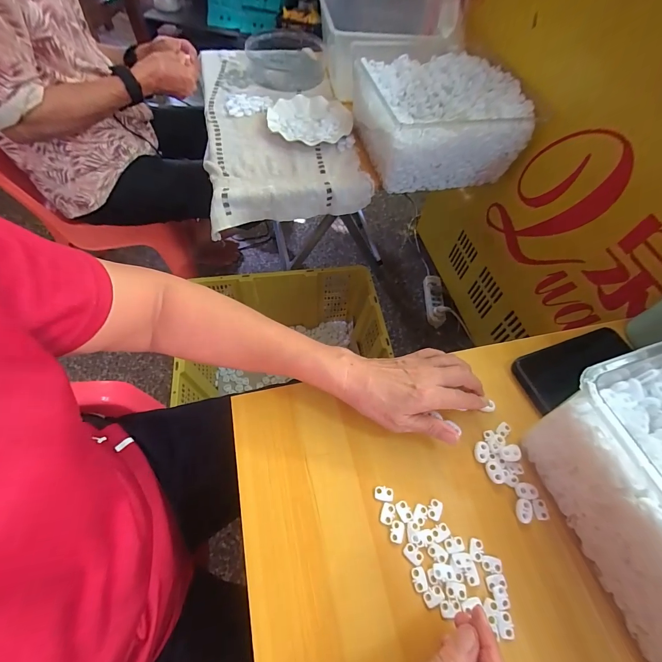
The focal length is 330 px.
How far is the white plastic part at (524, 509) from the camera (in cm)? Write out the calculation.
Edge pixels: (524, 498), (524, 524)
Real span ≈ 2.6 cm
Span in the image = 524 − 498 = 26 px
Distance = focal length × real span / span in the image = 330 × 2.6 / 26 = 33.0 cm
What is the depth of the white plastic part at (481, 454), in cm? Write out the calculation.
Edge pixels: (482, 441), (482, 464)
Real span ≈ 2.6 cm
Span in the image = 464 − 441 = 23 px
Distance = focal length × real span / span in the image = 330 × 2.6 / 23 = 37.3 cm
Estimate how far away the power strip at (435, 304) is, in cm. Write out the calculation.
Edge pixels: (431, 275), (437, 328)
Real span ≈ 18.4 cm
Span in the image = √((437 − 431)² + (328 − 275)²) = 53 px
Distance = focal length × real span / span in the image = 330 × 18.4 / 53 = 114.6 cm
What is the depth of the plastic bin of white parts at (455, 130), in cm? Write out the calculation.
Edge pixels: (354, 122), (535, 122)
Real span ≈ 37.1 cm
Span in the image = 535 − 354 = 181 px
Distance = focal length × real span / span in the image = 330 × 37.1 / 181 = 67.6 cm
